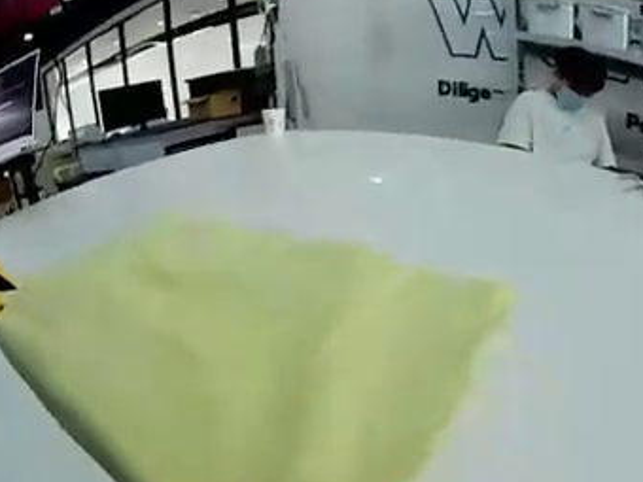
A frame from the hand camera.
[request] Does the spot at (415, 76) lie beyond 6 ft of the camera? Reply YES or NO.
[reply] YES
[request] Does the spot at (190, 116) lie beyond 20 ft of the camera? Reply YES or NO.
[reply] NO
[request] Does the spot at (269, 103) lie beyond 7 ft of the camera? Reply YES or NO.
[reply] YES
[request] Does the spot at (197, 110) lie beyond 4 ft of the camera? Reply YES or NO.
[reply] YES
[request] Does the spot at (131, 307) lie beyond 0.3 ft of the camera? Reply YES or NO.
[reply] YES
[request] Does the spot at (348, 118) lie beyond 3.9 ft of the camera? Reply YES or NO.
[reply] YES
